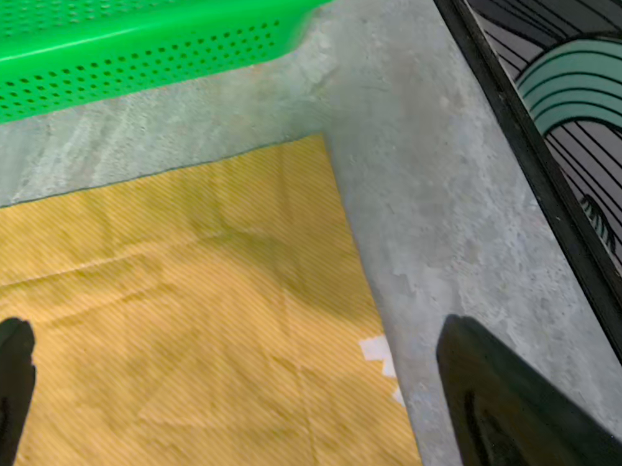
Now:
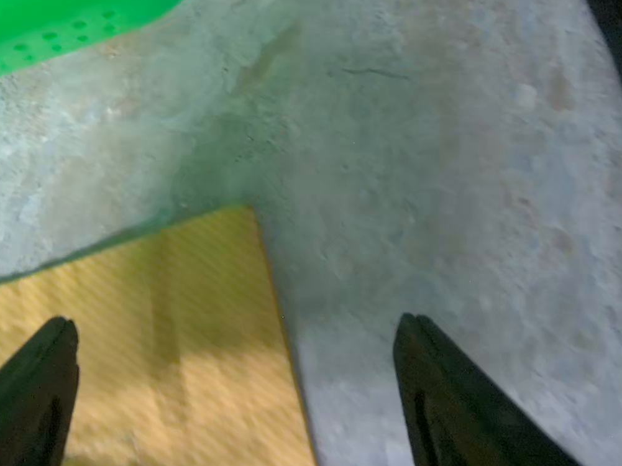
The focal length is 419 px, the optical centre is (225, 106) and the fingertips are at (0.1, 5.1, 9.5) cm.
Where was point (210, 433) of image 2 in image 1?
[303, 231]
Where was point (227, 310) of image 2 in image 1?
[311, 177]
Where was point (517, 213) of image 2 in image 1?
[442, 147]
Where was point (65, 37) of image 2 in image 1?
[237, 61]
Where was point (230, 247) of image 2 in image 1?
[311, 151]
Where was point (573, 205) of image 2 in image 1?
[468, 145]
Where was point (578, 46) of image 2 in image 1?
[466, 83]
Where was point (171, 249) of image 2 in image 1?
[283, 152]
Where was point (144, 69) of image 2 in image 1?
[267, 81]
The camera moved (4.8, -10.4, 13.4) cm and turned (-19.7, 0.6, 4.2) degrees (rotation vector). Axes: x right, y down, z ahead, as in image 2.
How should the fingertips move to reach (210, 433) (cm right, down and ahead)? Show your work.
In image 1: (303, 231)
Lens distortion: small
Corrected for the turn = (303, 231) rotated by (19.7, -0.6, -4.2) degrees = (299, 78)
Shift in y = 78 - 433 = -355 px
Pixels from centre = 78 - 106 = -28 px
Depth = (focal length * move down - pixels from centre * move ahead) / shift = (419 * (-10.4) - (-28) * 13.4) / (-355) = (-4357.6 - (-375.2)) / (-355) = -3982.4 / (-355) = 11.2 cm
Right of the camera ≈ -0.4 cm
Down from the camera ≈ 8.2 cm
Offset = (right, down, depth) - fingertips = (-0.4, 8.2, 11.2) - (0.1, 5.1, 9.5) = (-0.5, 3.1, 1.7) cm
If I closed now, would that point be between the fingertips? no
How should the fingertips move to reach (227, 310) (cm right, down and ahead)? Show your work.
In image 1: (311, 177)
Lens distortion: small
Corrected for the turn = (311, 177) rotated by (19.7, -0.6, -4.2) degrees = (306, 25)
Shift in y = 25 - 310 = -285 px
Pixels from centre = 25 - 106 = -81 px
Depth = (focal length * move down - pixels from centre * move ahead) / shift = (419 * (-10.4) - (-81) * 13.4) / (-285) = (-4357.6 - (-1085.4)) / (-285) = -3272.2 / (-285) = 11.5 cm
Right of the camera ≈ 0.1 cm
Down from the camera ≈ 5.2 cm
Offset = (right, down, depth) - fingertips = (0.1, 5.2, 11.5) - (0.1, 5.1, 9.5) = (0.0, 0.1, 2.0) cm
If I closed now, would that point be between the fingertips? no
